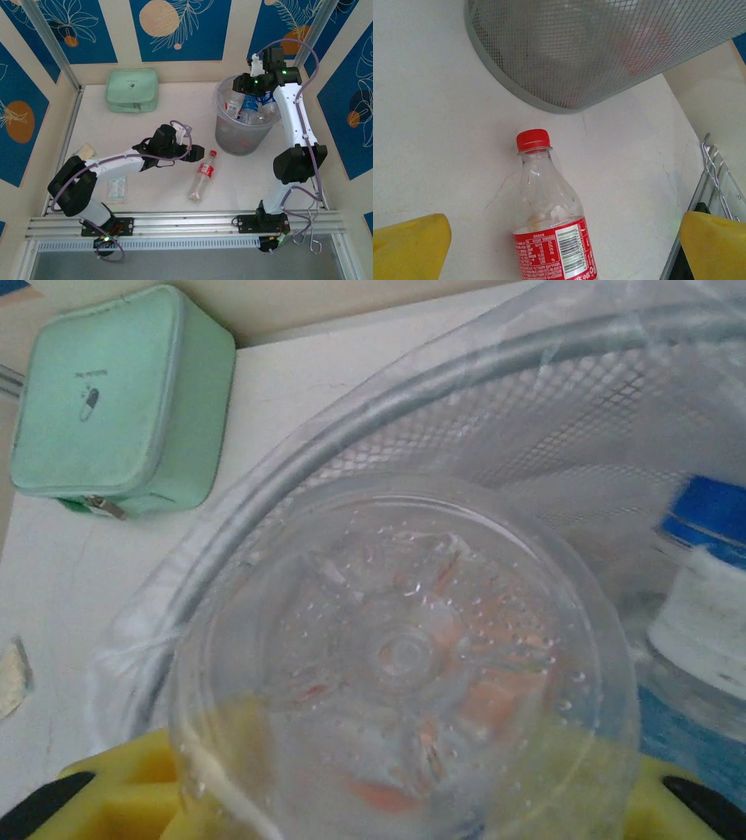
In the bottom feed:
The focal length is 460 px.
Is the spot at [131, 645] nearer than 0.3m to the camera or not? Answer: Yes.
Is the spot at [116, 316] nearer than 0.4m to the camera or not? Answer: No.
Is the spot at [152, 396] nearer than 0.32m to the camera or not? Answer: No.
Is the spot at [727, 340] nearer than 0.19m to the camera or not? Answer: Yes.
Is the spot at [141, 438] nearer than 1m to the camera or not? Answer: Yes.
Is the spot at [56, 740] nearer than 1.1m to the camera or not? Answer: Yes.
